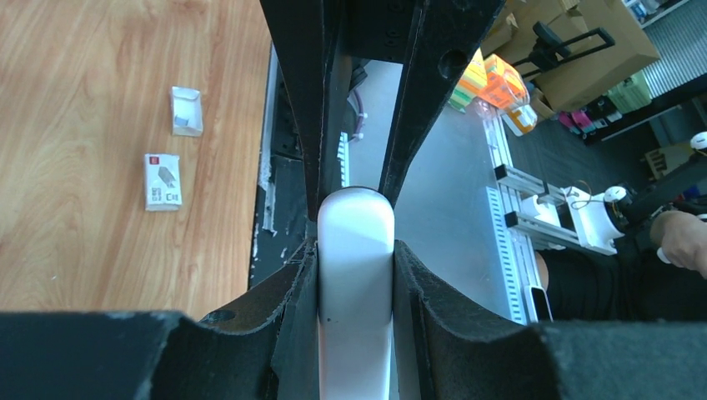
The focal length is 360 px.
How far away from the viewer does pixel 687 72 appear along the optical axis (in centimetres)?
341.6

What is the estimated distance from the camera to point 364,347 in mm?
133

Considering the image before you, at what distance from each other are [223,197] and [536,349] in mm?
404

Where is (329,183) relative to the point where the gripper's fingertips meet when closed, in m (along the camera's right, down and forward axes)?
(-0.011, -0.025, -0.002)

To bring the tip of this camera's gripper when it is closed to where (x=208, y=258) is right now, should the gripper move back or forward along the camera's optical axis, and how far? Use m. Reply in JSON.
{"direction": "forward", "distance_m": 0.218}

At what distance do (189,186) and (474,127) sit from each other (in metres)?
0.621

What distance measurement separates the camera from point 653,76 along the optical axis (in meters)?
3.622

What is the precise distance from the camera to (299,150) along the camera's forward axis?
474mm

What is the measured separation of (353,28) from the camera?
137mm

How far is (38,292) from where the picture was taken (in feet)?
0.926

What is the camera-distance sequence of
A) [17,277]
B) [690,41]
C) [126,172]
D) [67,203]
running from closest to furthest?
[17,277] < [67,203] < [126,172] < [690,41]

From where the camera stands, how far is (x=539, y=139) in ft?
10.478

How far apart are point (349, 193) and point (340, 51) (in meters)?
0.050

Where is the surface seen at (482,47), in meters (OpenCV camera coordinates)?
(0.947, -1.211, 2.775)

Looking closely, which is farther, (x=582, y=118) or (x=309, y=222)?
(x=582, y=118)

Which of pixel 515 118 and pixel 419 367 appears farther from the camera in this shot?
pixel 515 118

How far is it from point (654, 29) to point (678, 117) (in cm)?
99.6

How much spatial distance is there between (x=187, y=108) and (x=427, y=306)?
1.309 feet

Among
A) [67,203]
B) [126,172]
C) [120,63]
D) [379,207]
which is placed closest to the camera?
[379,207]

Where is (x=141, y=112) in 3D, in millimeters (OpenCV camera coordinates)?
(-233, -96, 381)

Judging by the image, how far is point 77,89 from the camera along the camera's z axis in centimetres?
35.1

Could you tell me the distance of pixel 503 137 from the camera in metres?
0.870

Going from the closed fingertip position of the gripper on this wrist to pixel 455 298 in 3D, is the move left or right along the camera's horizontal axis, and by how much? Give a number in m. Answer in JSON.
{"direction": "right", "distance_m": 0.025}

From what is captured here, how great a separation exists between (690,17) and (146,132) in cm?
482.2

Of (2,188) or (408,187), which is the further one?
(408,187)

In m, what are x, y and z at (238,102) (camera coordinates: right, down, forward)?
(-0.155, -0.128, 0.457)

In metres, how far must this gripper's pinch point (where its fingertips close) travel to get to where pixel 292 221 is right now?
0.301
